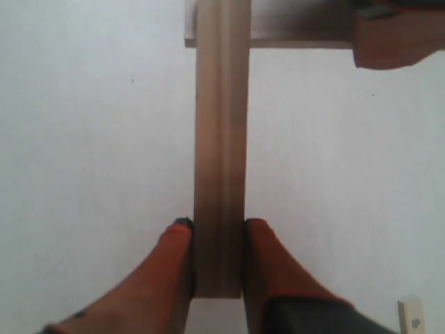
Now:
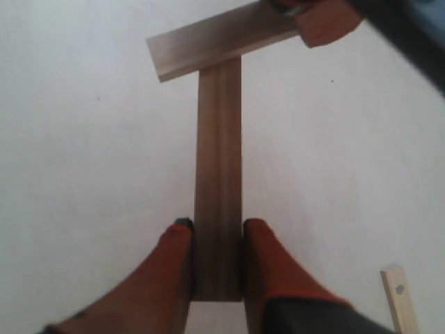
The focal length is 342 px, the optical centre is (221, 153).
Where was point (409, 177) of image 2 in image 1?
[440, 206]
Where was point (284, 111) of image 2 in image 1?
[322, 118]
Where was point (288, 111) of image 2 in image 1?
[326, 119]
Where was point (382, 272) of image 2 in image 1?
[399, 302]
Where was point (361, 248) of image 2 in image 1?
[382, 274]
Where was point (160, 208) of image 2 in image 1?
[180, 202]
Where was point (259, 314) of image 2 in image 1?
on the gripper
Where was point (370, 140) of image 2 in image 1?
[406, 161]
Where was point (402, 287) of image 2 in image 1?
[418, 321]
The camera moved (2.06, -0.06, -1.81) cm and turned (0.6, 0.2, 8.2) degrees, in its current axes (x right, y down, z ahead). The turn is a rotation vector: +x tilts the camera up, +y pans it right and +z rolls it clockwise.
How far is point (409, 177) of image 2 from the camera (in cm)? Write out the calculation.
In image 1: (440, 206)
Lens distortion: small
Corrected for the turn = (440, 206) rotated by (-0.6, -0.2, -8.2) degrees = (444, 178)
Shift in x = 444 − 409 = 35 px
Pixels from centre = 444 − 221 = 223 px
Depth = (focal length × move right − pixels from centre × move ahead) / shift = (342 × 2.06 − 223 × (-1.81)) / 35 = (704.52 − (-403.63)) / 35 = 1108.15 / 35 = 31.7 cm
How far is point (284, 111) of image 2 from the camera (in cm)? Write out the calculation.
In image 1: (322, 118)
Lens distortion: small
Corrected for the turn = (322, 118) rotated by (-0.6, -0.2, -8.2) degrees = (315, 108)
Shift in x = 315 − 284 = 31 px
Pixels from centre = 315 − 221 = 94 px
Depth = (focal length × move right − pixels from centre × move ahead) / shift = (342 × 2.06 − 94 × (-1.81)) / 31 = (704.52 − (-170.14)) / 31 = 874.66 / 31 = 28.2 cm
